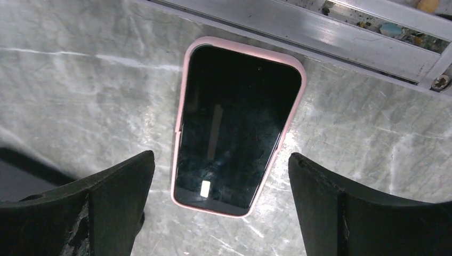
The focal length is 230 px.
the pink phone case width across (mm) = 81
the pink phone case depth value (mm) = 167
